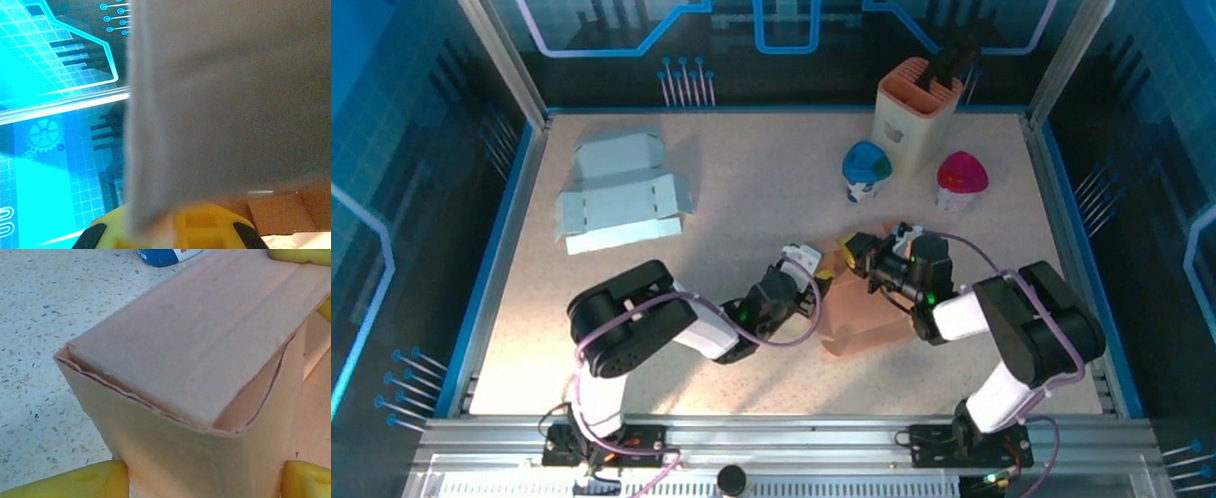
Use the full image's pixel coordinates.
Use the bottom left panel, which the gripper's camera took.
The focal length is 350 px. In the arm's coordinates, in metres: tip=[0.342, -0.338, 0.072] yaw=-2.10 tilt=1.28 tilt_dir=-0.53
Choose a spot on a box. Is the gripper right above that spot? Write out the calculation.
Box: pixel (183, 344)
Going straight down, the gripper lands at: (204, 479)
Gap right in the picture ≈ -0.004 m
Gap up in the picture ≈ 0.006 m
Picture right, in the arm's axes = (cos(yaw), sin(yaw)) = (cos(-2.10), sin(-2.10)) = (-0.505, -0.863)
Picture up, in the arm's axes = (-sin(yaw), cos(yaw)) = (0.863, -0.505)
Move = gap right * picture right + gap up * picture up = -0.004 * (-0.505, -0.863) + 0.006 * (0.863, -0.505) = (0.007, 0.000) m
Target = tip + move = (0.342, -0.338) + (0.007, 0.000) = (0.349, -0.338) m
Length of the move = sqrt(0.007^2 + 0.000^2) = 0.007 m
Lined up (within 0.02 m)? 0.007 < 0.02, so yes
